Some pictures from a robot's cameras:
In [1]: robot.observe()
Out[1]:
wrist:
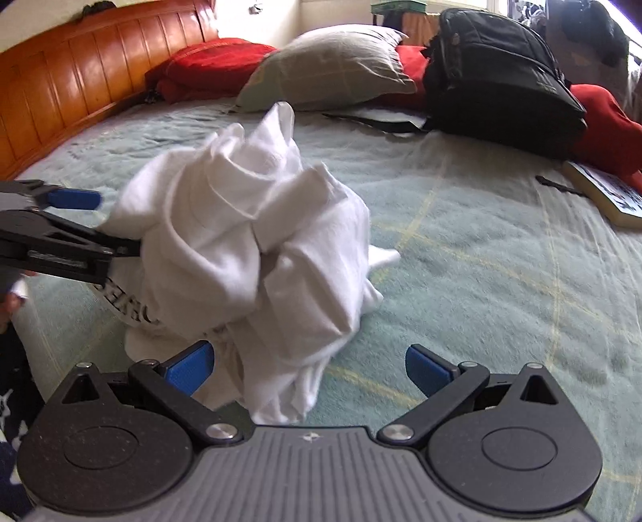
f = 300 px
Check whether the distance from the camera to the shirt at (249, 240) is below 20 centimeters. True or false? true
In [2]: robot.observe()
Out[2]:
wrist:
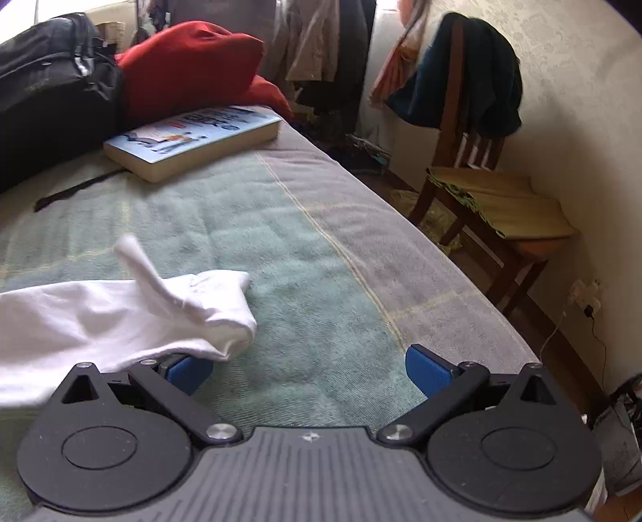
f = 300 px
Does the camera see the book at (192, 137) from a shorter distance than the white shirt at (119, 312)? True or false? false
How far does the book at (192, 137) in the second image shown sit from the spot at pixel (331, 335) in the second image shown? about 35.9 centimeters
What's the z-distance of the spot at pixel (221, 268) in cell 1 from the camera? about 13.4 centimeters
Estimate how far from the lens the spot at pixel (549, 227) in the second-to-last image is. about 28.0 centimeters
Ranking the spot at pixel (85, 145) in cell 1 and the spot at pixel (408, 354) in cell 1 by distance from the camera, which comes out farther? the spot at pixel (85, 145) in cell 1
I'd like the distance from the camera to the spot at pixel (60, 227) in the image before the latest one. about 13.0 centimeters
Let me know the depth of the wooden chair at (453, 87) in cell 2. about 61.4 centimeters
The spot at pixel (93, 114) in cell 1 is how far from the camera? about 87.6 centimeters
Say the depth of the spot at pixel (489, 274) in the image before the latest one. about 22.9 centimeters
